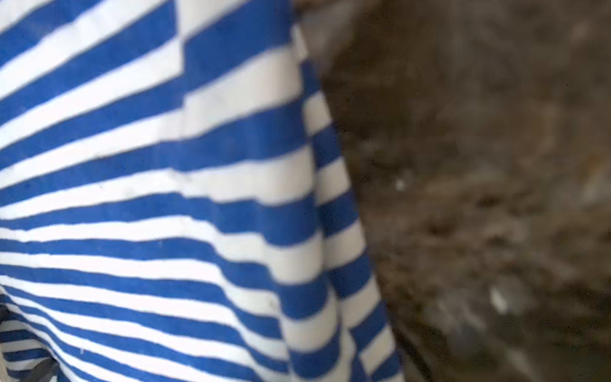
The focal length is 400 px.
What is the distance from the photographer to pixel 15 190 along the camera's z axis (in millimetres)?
105

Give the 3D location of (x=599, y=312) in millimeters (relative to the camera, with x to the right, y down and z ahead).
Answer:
(37, 15, 54)

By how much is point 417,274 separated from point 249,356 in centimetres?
4.1

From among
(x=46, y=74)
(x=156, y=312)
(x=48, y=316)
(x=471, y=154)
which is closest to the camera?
(x=471, y=154)

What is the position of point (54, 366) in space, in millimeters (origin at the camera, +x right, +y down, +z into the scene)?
(-114, 74, 164)

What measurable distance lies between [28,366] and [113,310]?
0.362 feet

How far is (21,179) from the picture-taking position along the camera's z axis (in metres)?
0.101

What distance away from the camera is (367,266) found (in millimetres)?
68

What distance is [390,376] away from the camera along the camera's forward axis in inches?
2.78

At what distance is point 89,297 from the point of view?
11.2 cm

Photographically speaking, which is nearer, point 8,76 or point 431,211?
point 431,211

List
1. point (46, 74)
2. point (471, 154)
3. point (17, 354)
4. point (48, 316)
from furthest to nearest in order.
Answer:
point (17, 354), point (48, 316), point (46, 74), point (471, 154)

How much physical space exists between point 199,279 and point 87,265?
0.043 m

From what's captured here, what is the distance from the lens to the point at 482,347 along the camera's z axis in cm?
6.3

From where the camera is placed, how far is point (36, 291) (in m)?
0.134

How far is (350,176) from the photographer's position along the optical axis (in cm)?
6.6

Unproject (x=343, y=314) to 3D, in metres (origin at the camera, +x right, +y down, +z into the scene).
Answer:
(0.006, 0.020, 0.068)

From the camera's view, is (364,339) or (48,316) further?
(48,316)

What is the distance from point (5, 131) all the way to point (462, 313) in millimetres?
106

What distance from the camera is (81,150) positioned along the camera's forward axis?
0.083m
